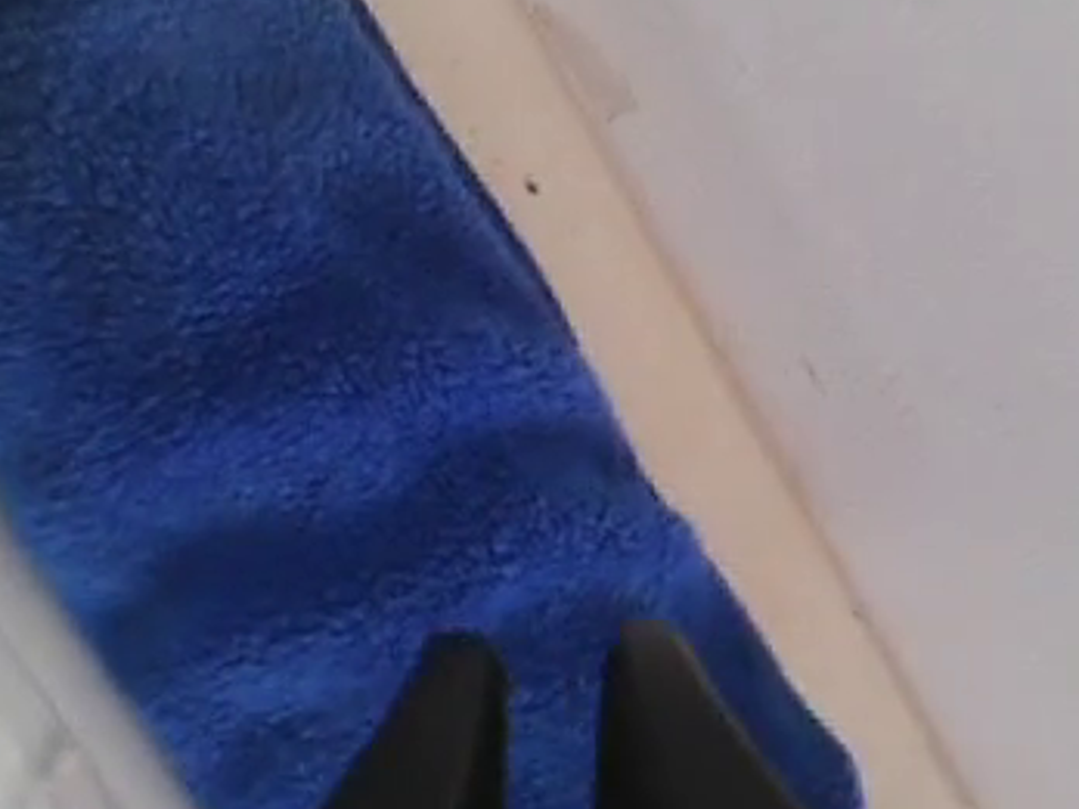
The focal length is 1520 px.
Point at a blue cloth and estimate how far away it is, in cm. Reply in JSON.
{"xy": [141, 196], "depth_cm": 14.9}
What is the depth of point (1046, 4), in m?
0.17
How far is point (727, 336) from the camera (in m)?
0.24
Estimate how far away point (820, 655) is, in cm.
23.9
